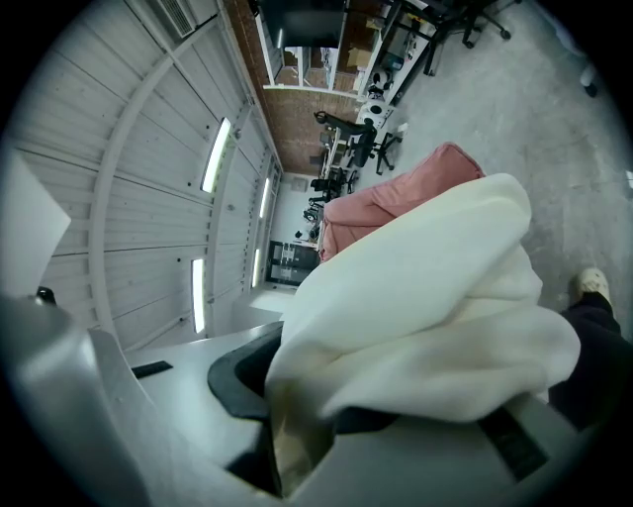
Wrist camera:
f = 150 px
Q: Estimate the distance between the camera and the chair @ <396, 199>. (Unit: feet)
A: 2 feet
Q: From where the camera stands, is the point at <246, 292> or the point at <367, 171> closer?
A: The point at <367, 171>
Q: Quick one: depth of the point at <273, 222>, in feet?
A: 14 feet
